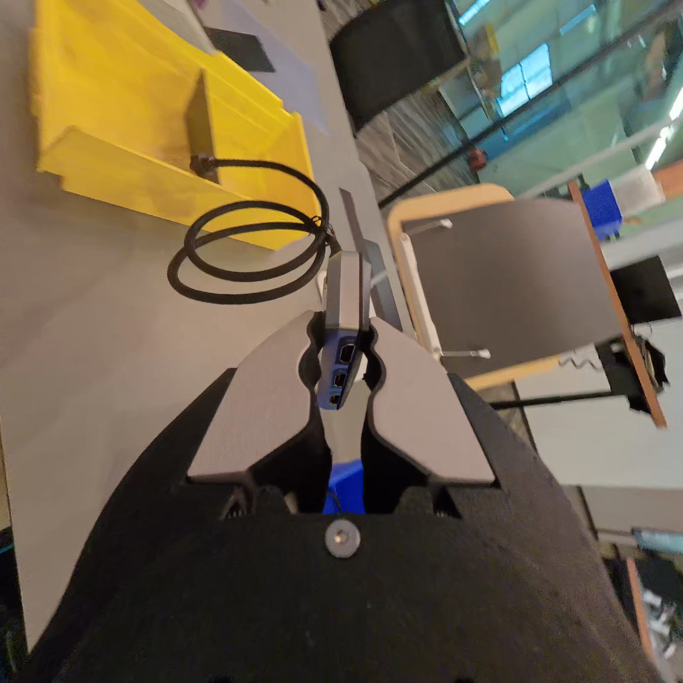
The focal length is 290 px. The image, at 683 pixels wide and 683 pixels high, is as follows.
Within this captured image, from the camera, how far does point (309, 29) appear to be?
83.7 cm

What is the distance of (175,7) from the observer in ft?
0.452

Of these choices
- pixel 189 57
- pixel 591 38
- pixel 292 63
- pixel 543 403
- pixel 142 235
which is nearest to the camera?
pixel 142 235

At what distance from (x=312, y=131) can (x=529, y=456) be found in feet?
2.735

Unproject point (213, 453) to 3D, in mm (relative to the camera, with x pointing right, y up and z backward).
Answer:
(-30, -26, -67)

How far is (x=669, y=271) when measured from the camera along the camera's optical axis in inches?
121.42

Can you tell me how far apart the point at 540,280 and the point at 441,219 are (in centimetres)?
20.7

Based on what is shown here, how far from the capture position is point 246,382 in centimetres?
8.7

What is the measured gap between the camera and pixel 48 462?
0.238 meters

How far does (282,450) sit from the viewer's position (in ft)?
0.221

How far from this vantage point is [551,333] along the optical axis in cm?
48.5

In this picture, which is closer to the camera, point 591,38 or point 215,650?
point 215,650

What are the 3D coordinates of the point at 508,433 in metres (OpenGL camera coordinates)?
(0.043, -0.024, -0.073)

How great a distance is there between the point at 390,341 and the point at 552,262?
22.48 inches

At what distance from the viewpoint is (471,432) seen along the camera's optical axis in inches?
2.88

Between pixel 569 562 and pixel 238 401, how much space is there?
7.8 cm

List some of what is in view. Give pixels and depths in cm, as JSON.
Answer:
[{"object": "counter", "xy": [92, 332], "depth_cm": 28.1}, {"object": "chair", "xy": [499, 277], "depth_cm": 48.9}, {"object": "grey HDMI switch", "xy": [345, 295], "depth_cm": 11.2}, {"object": "yellow bin", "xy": [148, 110], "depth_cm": 38.3}]

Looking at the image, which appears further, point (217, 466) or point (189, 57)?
point (189, 57)
